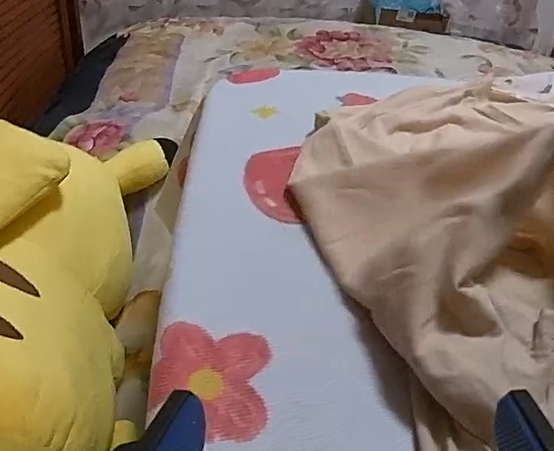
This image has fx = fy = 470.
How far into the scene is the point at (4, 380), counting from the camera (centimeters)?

Its depth is about 26.7 centimeters.

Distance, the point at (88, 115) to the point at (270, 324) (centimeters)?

I'd say 71.5 centimeters.

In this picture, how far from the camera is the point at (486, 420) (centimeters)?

Maybe 13.5 centimeters.

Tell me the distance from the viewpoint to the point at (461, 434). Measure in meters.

0.139 meters or so.

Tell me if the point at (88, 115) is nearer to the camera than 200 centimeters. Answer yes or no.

yes

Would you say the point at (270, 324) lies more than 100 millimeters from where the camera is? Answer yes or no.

yes

